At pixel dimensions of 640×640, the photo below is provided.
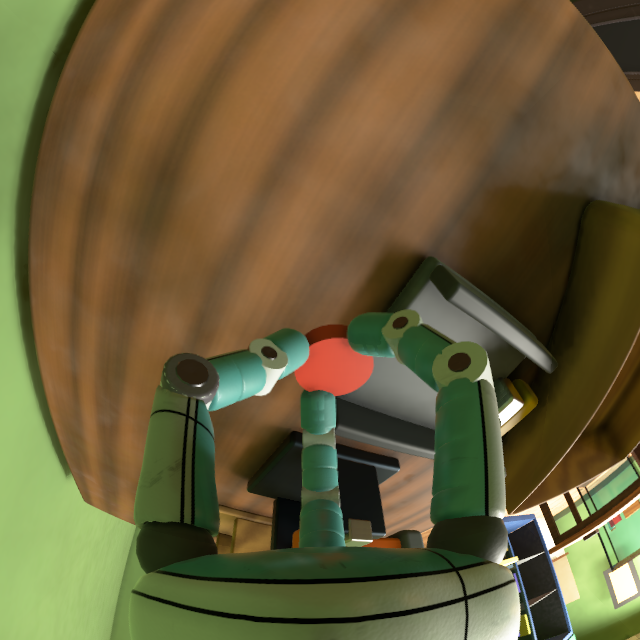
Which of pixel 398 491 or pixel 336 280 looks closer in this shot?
pixel 336 280

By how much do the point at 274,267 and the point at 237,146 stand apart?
6.4 centimetres

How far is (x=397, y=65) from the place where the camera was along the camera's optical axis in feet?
0.317

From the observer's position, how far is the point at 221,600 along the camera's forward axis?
2.2 centimetres

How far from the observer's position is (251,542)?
0.284m

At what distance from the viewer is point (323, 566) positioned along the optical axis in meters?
0.026

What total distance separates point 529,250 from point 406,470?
0.761 ft

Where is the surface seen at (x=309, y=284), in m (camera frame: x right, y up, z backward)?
(-0.006, 0.019, -0.156)

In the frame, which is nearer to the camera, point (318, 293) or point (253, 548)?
point (318, 293)

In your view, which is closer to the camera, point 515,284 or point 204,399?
point 204,399

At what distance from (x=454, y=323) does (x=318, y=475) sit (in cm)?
10.8

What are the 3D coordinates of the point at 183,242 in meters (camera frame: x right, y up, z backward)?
(-0.071, 0.041, -0.140)

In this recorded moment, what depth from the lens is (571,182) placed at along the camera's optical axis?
12.0 centimetres

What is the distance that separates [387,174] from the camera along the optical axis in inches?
4.95

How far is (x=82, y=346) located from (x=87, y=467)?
0.851 ft

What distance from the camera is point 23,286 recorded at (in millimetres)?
189

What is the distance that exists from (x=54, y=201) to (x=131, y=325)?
9.7 cm

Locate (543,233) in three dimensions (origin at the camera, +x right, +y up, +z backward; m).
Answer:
(0.135, 0.052, -0.139)

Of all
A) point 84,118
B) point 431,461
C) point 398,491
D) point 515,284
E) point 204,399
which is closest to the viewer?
point 204,399

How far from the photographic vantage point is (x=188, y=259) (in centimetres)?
14.6

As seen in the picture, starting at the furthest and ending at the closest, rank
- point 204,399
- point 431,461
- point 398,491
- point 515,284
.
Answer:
point 398,491 → point 431,461 → point 515,284 → point 204,399

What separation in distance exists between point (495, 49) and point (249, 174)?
144mm

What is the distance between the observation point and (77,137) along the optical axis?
0.102 meters
